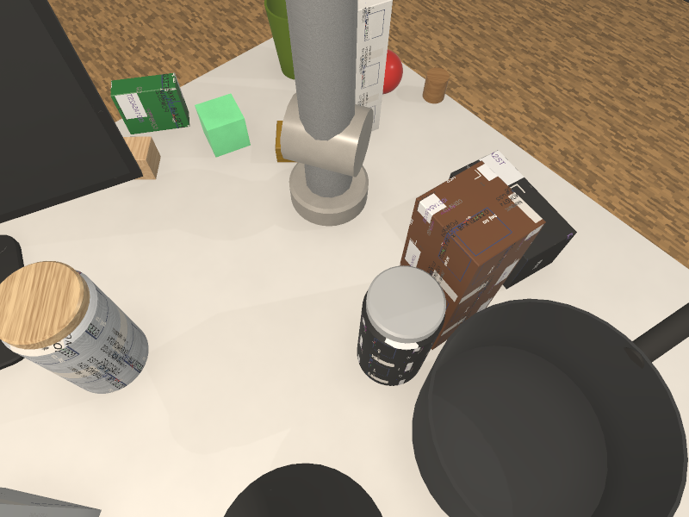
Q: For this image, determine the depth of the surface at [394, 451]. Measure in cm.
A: 47.0 centimetres or so.
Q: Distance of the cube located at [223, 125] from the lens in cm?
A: About 60.8 centimetres from the camera.
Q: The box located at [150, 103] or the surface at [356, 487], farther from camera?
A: The box located at [150, 103], I'd say.
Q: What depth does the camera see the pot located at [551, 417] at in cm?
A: Estimated at 48.5 centimetres.
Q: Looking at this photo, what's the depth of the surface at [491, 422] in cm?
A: Around 48.1 centimetres.
